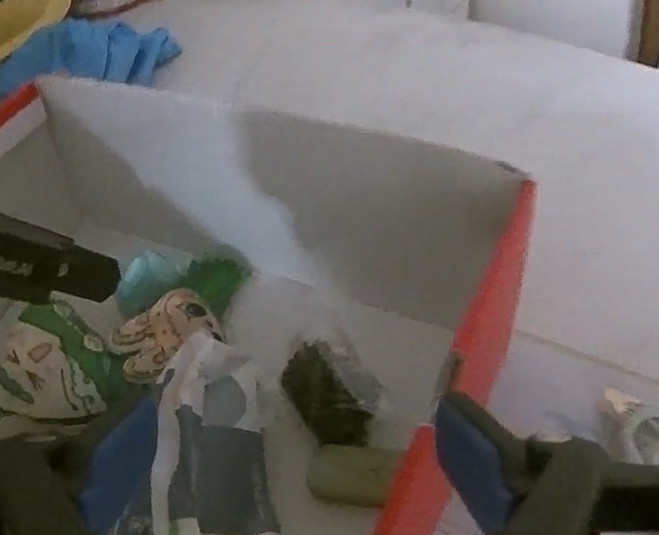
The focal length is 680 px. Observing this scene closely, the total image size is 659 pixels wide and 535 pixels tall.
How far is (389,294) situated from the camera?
0.346m

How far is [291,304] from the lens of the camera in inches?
14.40

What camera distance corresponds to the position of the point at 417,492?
0.199 meters

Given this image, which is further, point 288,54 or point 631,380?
point 288,54

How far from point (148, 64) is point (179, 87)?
0.034m

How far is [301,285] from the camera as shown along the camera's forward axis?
1.226 ft

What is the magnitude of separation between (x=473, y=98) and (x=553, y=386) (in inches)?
9.88

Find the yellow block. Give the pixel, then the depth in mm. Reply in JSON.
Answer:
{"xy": [347, 473], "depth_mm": 280}

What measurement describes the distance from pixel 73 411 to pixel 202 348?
0.279ft

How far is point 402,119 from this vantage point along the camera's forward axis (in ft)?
1.577

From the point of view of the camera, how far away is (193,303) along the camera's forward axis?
0.332m

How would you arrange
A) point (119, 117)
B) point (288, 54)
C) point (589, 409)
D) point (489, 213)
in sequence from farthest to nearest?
point (288, 54)
point (119, 117)
point (589, 409)
point (489, 213)

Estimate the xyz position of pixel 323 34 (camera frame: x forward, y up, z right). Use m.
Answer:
(0.582, 0.205, -0.004)

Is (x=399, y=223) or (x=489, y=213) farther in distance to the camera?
(x=399, y=223)

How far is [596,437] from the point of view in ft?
0.977

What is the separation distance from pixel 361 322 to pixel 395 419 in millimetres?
60

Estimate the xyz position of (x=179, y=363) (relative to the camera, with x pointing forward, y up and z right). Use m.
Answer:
(0.260, -0.037, -0.057)

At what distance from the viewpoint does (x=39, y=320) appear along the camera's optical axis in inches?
12.32

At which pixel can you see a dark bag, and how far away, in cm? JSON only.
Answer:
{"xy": [328, 390], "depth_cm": 28.9}
